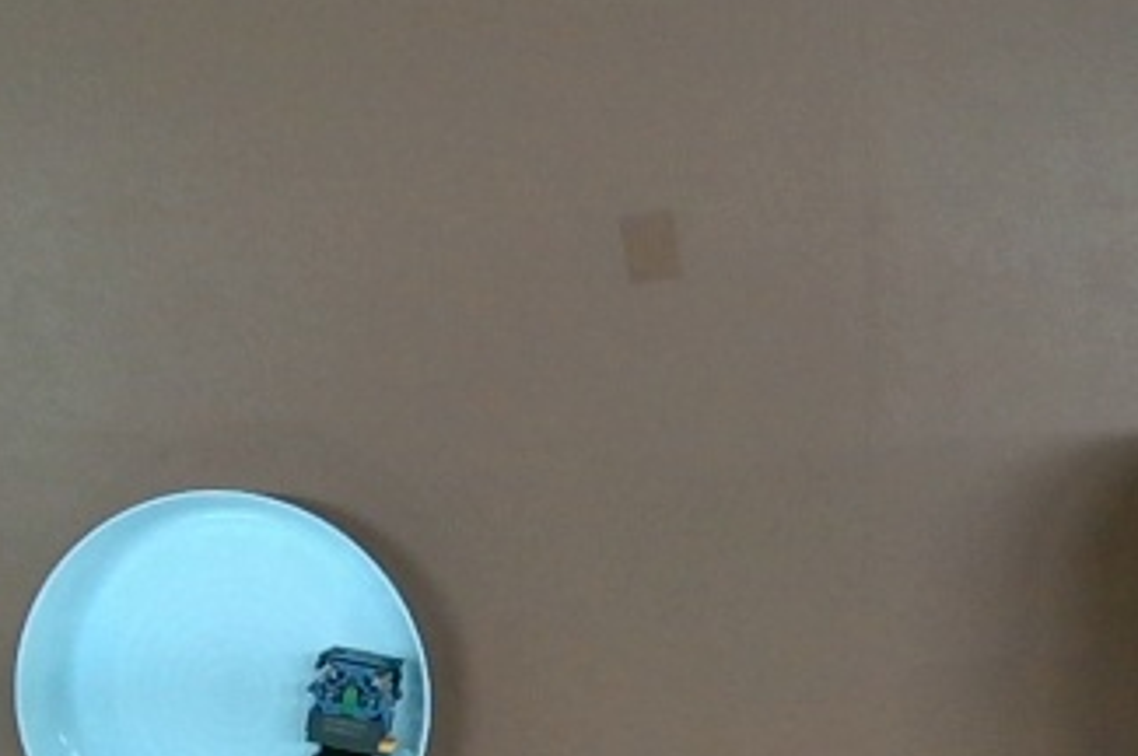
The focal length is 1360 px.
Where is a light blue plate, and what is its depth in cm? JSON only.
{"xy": [176, 635], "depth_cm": 61.0}
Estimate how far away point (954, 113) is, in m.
0.587
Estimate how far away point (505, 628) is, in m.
0.611
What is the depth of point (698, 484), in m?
0.604
